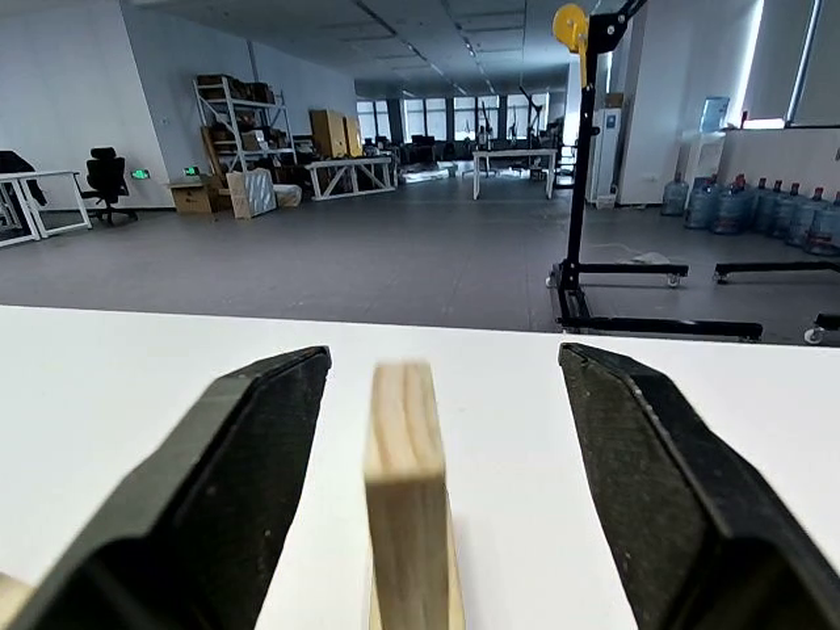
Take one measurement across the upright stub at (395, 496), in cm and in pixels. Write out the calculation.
Actual size: about 1.8 cm
Edges: (367, 498), (448, 494)
Size in the image = sqrt((448 - 367)^2 + (498 - 494)^2) = 81 px
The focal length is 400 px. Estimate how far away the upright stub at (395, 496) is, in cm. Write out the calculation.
Depth = focal length * actual size / size in the image = 400 * 1.8 / 81 = 8.9 cm
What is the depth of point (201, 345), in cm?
40.2
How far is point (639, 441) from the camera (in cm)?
6.5
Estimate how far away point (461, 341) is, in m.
0.381
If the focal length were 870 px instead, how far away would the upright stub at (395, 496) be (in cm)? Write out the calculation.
Depth = focal length * actual size / size in the image = 870 * 1.8 / 81 = 19.3 cm
